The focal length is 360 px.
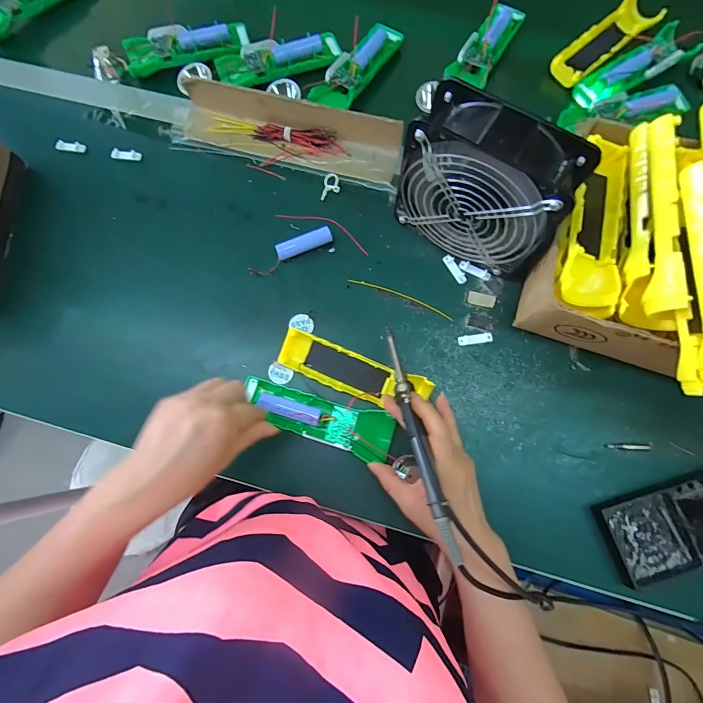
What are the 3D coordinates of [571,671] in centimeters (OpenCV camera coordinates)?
(29.4, 42.8, 47.7)

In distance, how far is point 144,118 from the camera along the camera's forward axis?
0.48 metres

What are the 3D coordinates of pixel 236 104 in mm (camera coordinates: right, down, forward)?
(-144, -310, 448)

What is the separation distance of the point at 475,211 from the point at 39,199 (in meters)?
0.53

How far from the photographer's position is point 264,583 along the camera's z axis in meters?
0.21

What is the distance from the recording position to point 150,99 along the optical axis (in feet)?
1.63

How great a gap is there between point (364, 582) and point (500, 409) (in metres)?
0.23

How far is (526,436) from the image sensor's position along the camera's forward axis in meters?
0.38

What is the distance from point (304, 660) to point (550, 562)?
295 mm

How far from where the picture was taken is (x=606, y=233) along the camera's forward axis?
1.115 ft

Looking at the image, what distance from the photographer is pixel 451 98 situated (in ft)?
1.01

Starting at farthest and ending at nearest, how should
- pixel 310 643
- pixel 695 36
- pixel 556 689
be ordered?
pixel 695 36 → pixel 556 689 → pixel 310 643

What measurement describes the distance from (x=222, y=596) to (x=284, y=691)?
2.09 inches

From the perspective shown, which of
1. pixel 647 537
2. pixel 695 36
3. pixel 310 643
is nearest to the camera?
pixel 310 643

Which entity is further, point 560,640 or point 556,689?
point 560,640

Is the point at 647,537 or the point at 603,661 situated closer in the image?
the point at 647,537

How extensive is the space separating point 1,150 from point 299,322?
1.390 ft

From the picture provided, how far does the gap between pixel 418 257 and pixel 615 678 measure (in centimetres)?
60.8

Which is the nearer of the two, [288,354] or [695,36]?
[288,354]

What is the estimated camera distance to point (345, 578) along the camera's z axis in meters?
0.23

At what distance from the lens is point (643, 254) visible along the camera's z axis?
307mm

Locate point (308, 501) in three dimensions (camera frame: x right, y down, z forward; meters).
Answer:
(-0.038, 0.135, 0.322)

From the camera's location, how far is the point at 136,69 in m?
0.49
